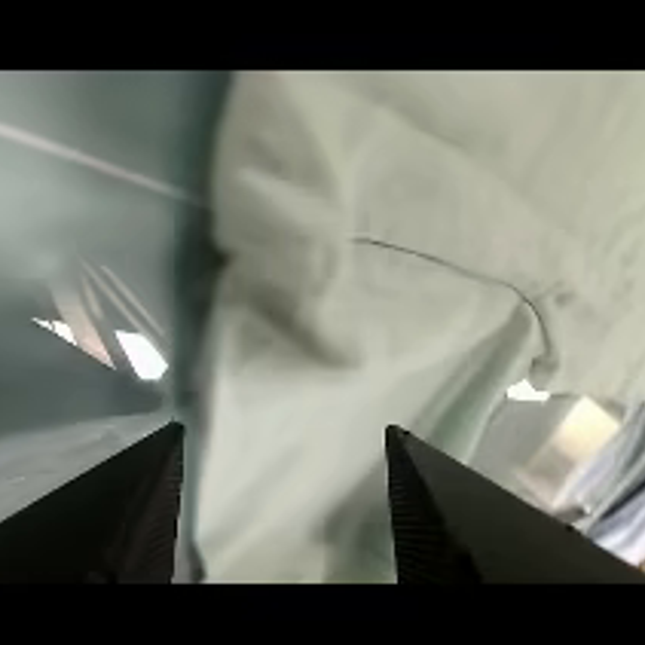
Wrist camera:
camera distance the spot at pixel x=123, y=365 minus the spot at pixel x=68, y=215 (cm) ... 3.1
